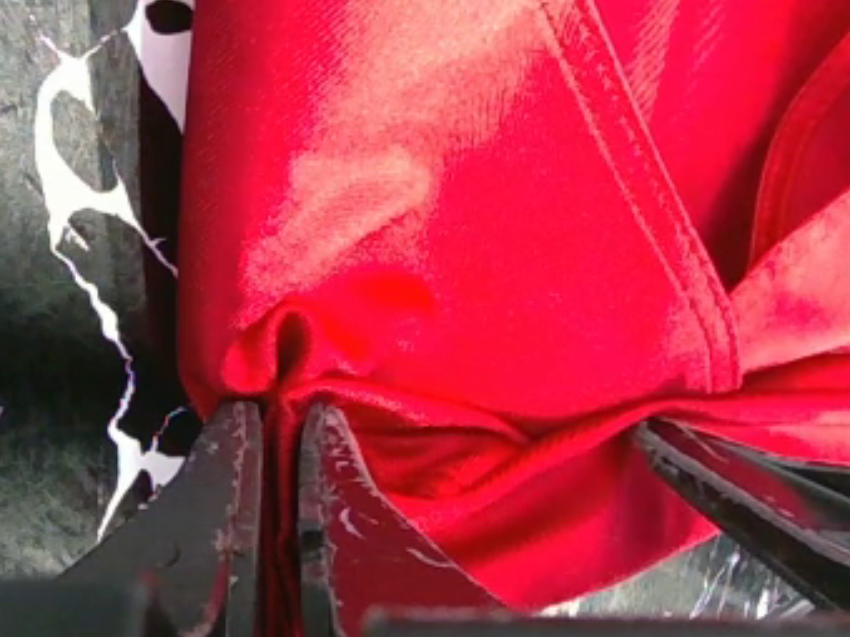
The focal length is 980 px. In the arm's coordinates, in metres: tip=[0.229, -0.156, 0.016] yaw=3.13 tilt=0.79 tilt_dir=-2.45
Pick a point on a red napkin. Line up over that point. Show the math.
Red napkin: pixel (640, 16)
Going straight down, the gripper lands at: (289, 426)
Error right in the picture ~ 0.085 m
Error up in the picture ~ 0.056 m
Picture right, in the arm's axes = (cos(yaw), sin(yaw)) = (cos(3.13), sin(3.13)) = (-1.000, 0.012)
Picture up, in the arm's axes = (-sin(yaw), cos(yaw)) = (-0.012, -1.000)
Move = error right * picture right + error up * picture up = 0.085 * (-1.000, 0.012) + 0.056 * (-0.012, -1.000) = (-0.086, -0.055) m
New position = tip + move = (0.229, -0.156) + (-0.086, -0.055) = (0.143, -0.211) m
Distance to move = sqrt((-0.086)**2 + (-0.055)**2) = 0.102 m
Lined up already (within 0.02 m)? 0.102 >= 0.02, so no
